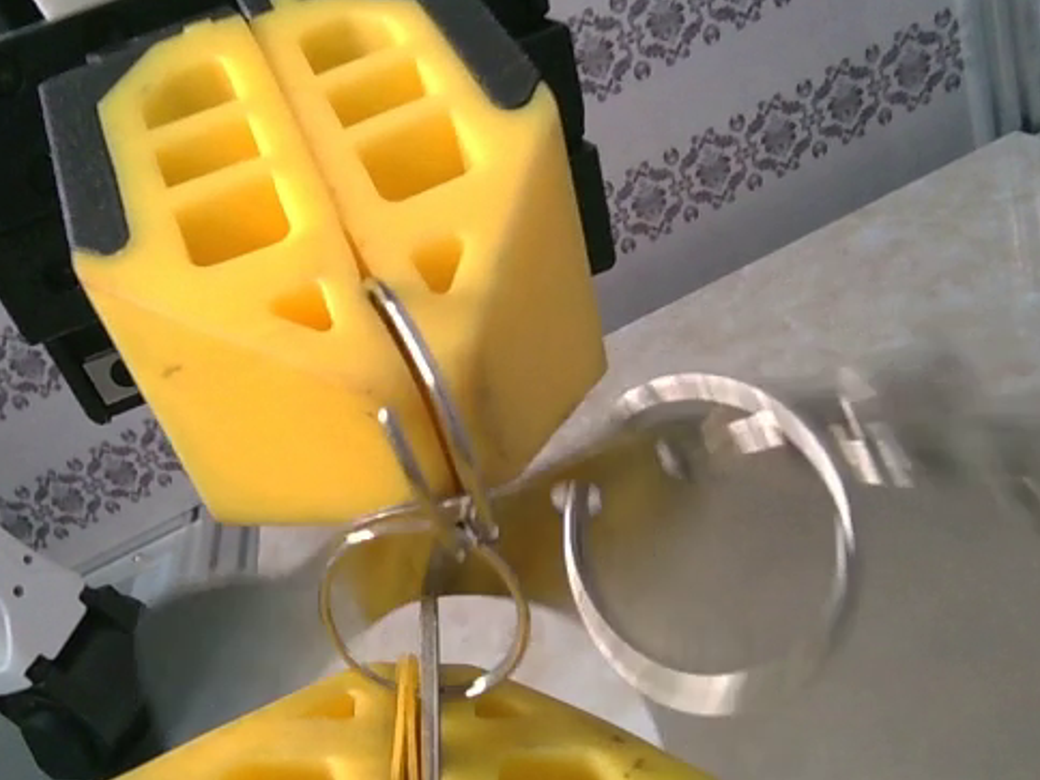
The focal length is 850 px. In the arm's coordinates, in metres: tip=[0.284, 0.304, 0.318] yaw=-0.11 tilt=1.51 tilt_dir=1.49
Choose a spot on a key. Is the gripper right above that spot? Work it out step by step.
Key: at (430, 708)
Going straight down, the gripper lands at: (418, 713)
Error right in the picture ≈ 0.007 m
Error up in the picture ≈ -0.011 m
Picture right, in the arm's axes = (cos(yaw), sin(yaw)) = (cos(-0.11), sin(-0.11)) = (0.994, -0.110)
Picture up, in the arm's axes = (-sin(yaw), cos(yaw)) = (0.110, 0.994)
Move = error right · picture right + error up · picture up = 0.007 · (0.994, -0.110) + (-0.011) · (0.110, 0.994) = (0.006, -0.012) m
Target = tip + move = (0.284, 0.304) + (0.006, -0.012) = (0.290, 0.292) m
Length of the move = √(0.006² + (-0.012)²) = 0.013 m
Lined up (within 0.02 m)? 0.013 < 0.02, so yes
